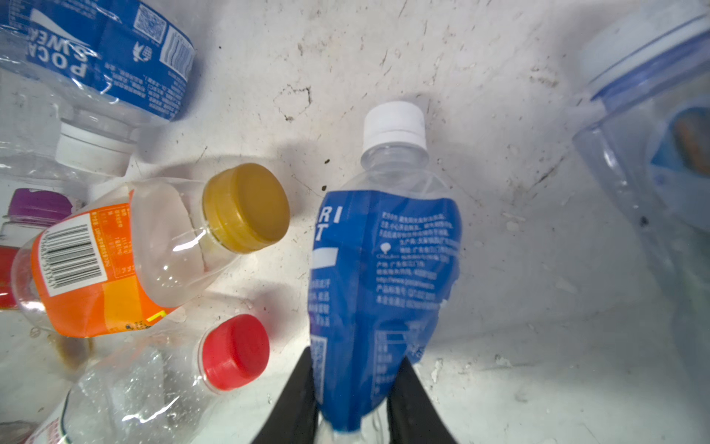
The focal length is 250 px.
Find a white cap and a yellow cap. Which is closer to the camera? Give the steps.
White cap: at (90, 151), depth ≈ 13.6 cm
Yellow cap: at (245, 202), depth ≈ 10.8 cm
Compare the depths: 10.8 < 13.6
Answer: yellow cap
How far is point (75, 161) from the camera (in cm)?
13.6
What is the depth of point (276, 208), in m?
0.123
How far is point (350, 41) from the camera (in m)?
0.145
